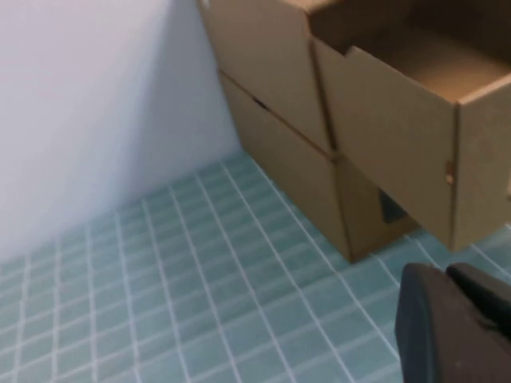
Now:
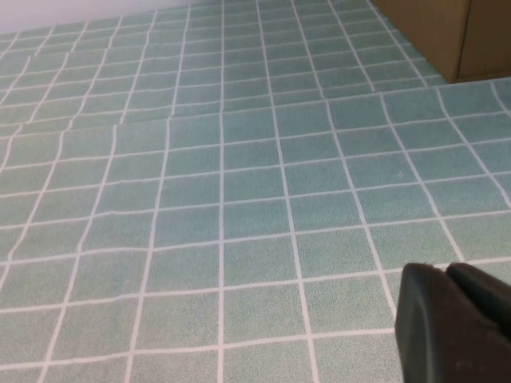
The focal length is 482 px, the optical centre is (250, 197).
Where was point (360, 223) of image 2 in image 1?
out of view
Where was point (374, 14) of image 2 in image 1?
[272, 190]
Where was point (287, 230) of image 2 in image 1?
out of view
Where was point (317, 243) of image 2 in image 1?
out of view
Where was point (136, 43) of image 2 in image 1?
[81, 272]
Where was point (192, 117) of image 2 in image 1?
[154, 356]
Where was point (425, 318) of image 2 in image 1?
on the gripper
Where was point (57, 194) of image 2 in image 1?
out of view
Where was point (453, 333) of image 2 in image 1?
on the gripper
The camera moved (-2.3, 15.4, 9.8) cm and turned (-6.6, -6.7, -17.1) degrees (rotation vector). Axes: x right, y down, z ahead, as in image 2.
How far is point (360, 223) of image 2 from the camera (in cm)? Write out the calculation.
Match in image 1: out of view, so can't triangulate
Depth ~ 31.7 cm
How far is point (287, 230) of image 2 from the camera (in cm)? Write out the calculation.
Match in image 1: out of view, so can't triangulate
Depth ~ 31.8 cm
